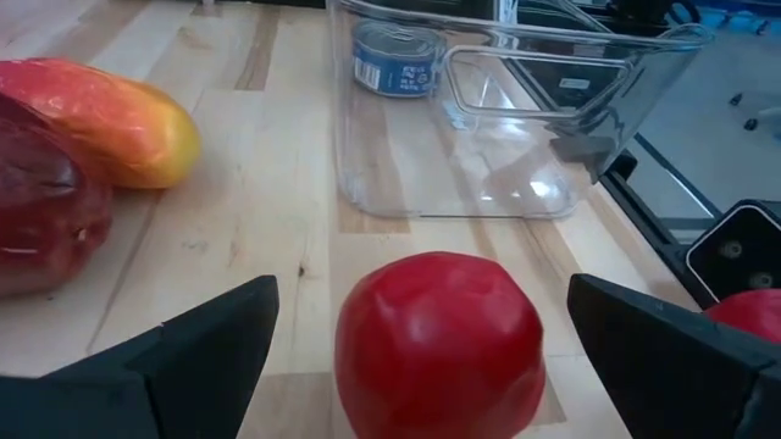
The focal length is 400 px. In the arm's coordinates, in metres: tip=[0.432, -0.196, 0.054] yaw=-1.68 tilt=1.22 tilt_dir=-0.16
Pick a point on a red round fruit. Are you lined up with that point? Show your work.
Red round fruit: pixel (441, 367)
Spot straight below the gripper: (429, 292)
Error right in the image ≈ 0.002 m
Error up in the image ≈ -0.019 m
Image right, in the arm's axes = (cos(yaw), sin(yaw)) = (cos(-1.68), sin(-1.68)) = (-0.109, -0.994)
Image up, in the arm's axes = (-sin(yaw), cos(yaw)) = (0.994, -0.109)
Move = error right * image right + error up * image up = 0.002 * (-0.109, -0.994) + (-0.019) * (0.994, -0.109) = (-0.019, 0.000) m
Goal = tip + move = (0.432, -0.196) + (-0.019, 0.000) = (0.413, -0.196) m
Length of the move = sqrt((-0.019)^2 + 0.000^2) = 0.019 m
Lined up (within 0.02 m)? 0.019 < 0.02, so yes
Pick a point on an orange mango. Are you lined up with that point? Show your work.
Orange mango: pixel (131, 127)
Spot straight below the gripper: (429, 292)
Error right in the image ≈ -0.129 m
Error up in the image ≈ 0.093 m
Image right, in the arm's axes = (cos(yaw), sin(yaw)) = (cos(-1.68), sin(-1.68)) = (-0.109, -0.994)
Image up, in the arm's axes = (-sin(yaw), cos(yaw)) = (0.994, -0.109)
Move = error right * image right + error up * image up = -0.129 * (-0.109, -0.994) + 0.093 * (0.994, -0.109) = (0.107, 0.118) m
Goal = tip + move = (0.432, -0.196) + (0.107, 0.118) = (0.539, -0.078) m
Length of the move = sqrt(0.107^2 + 0.118^2) = 0.159 m
Lined up (within 0.02 m)? 0.159 >= 0.02, so no
